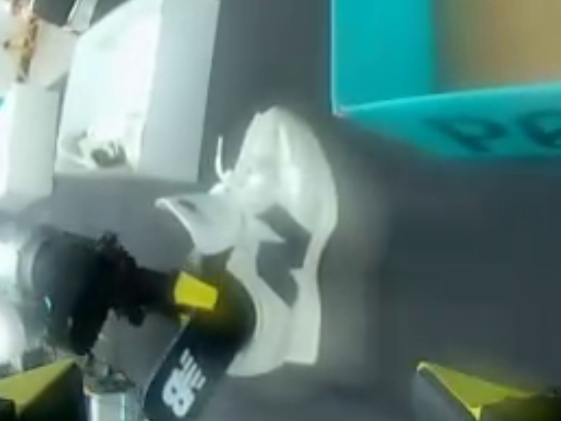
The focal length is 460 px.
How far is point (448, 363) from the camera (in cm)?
36.4
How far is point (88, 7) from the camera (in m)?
1.65
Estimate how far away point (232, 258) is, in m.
0.43
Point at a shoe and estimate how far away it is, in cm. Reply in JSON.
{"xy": [271, 208], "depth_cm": 45.9}
